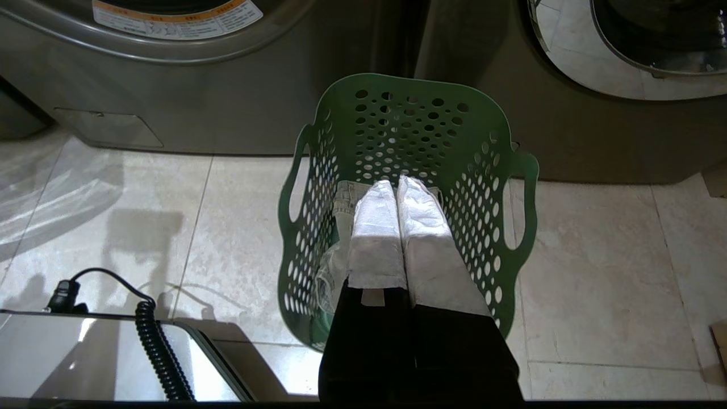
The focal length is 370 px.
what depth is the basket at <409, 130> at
About 620 millimetres.
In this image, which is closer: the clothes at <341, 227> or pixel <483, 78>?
Pixel <483, 78>.
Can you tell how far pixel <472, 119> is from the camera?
About 558 millimetres.
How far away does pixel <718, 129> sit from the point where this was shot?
About 608 millimetres.
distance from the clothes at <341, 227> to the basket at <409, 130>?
About 209 millimetres.
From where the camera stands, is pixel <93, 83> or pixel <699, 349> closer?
Pixel <93, 83>.
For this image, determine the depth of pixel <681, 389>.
About 654 millimetres.
